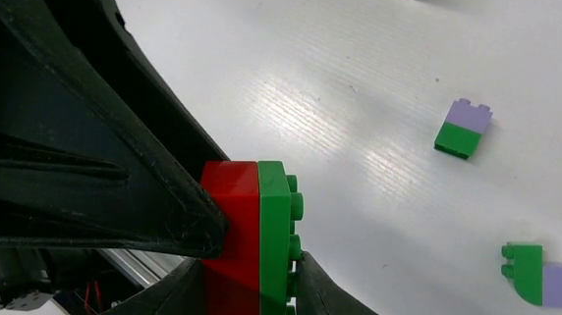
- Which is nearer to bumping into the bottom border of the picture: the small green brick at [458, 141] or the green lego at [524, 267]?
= the green lego
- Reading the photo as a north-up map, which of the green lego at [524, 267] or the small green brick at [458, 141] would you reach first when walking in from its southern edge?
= the green lego
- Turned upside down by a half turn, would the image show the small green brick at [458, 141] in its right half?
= no
